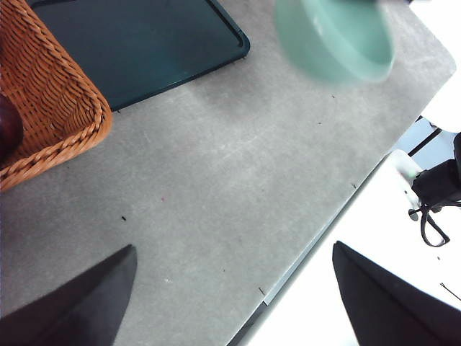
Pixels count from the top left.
Query: In the hand cam, gripper up or down to aim squarely at the plum at 8,126?
Result: Up, in the image.
Query: Along the viewing direction, how far away is the plum at 8,126?
Result: 250 mm or so.
Query: What lateral correction lines the TCP up with the plum at 8,126?
Result: Best guess: 174 mm left.
